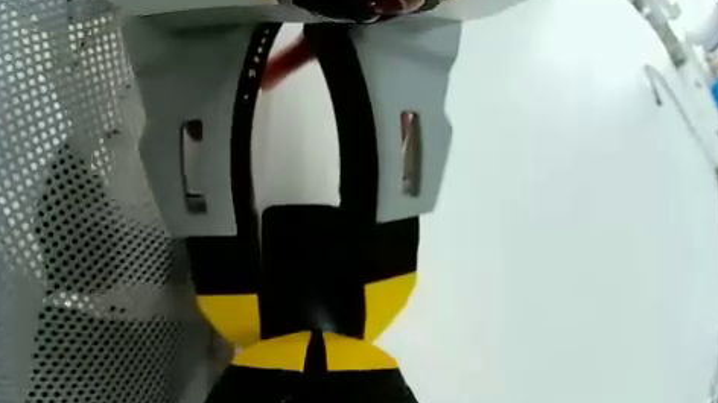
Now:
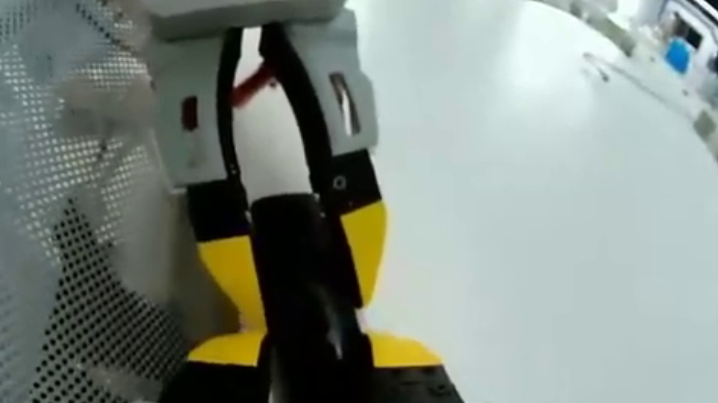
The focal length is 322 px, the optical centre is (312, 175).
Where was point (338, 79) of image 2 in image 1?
[409, 118]
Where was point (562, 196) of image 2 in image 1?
[585, 242]
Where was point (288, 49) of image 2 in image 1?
[351, 59]
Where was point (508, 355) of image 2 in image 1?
[478, 401]
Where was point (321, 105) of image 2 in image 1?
[380, 155]
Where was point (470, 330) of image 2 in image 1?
[454, 374]
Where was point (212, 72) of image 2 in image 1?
[230, 81]
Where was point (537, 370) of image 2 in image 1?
out of view
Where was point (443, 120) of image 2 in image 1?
[498, 119]
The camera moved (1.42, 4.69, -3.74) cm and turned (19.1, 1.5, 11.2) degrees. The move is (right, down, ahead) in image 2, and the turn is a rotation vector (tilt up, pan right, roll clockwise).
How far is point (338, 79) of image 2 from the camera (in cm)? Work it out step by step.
In image 1: (409, 118)
Lens distortion: small
Corrected for the turn = (409, 118) rotated by (-19.1, -1.5, -11.2) degrees = (397, 209)
Disparity in y = 209 - 79 = 130 px
Pixels from centre = 209 - 175 = 34 px
Depth = (focal length * move down - pixels from centre * move ahead) / disparity = (322 * 4.69 - 34 * (-3.74)) / 130 = (1510.18 - (-127.16)) / 130 = 1637.34 / 130 = 12.6 cm
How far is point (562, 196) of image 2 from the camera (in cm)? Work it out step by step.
In image 1: (585, 242)
Lens distortion: too large to triangulate
Depth by eye ~ 19.2 cm
